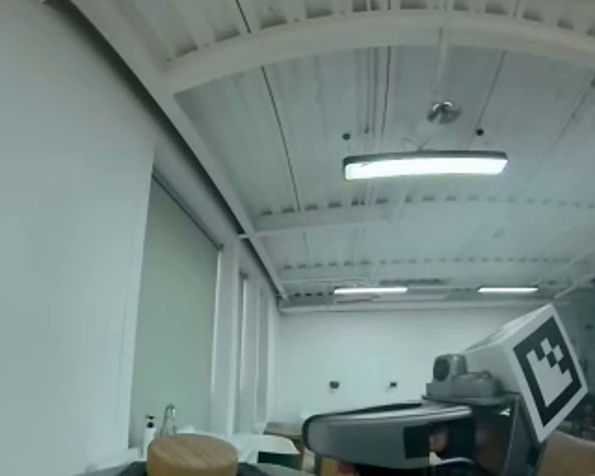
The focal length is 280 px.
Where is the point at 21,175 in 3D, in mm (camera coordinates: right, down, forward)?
(-846, -281, 649)

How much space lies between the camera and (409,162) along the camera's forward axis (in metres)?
2.040

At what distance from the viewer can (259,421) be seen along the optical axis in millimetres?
3513

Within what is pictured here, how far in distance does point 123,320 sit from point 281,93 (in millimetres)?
1703

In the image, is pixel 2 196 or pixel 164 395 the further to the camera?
pixel 164 395

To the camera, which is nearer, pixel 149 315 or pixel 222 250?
pixel 149 315

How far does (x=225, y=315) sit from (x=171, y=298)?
1.048m

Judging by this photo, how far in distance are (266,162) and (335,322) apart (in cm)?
358.8

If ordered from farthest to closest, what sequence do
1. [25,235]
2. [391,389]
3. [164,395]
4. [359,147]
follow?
[391,389]
[359,147]
[164,395]
[25,235]

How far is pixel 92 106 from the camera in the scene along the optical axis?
107.6 centimetres

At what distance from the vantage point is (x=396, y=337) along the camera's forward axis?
16.744 ft

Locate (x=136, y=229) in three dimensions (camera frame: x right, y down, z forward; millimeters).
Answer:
(-784, -79, 1276)

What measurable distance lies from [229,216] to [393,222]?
5.484ft

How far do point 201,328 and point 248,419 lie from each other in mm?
1792

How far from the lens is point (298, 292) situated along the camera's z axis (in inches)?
199.90

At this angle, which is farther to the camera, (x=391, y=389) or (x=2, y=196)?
(x=391, y=389)

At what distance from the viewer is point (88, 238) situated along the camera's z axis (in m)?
0.921

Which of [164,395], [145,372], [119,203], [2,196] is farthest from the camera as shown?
[164,395]

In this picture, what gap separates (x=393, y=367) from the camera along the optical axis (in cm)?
485.4

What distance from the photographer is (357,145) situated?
7.901 feet

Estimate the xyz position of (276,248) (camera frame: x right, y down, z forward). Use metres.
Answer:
(-0.293, 0.138, 4.078)

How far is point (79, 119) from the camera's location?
97.7 cm

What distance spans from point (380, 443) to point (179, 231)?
87.10 inches
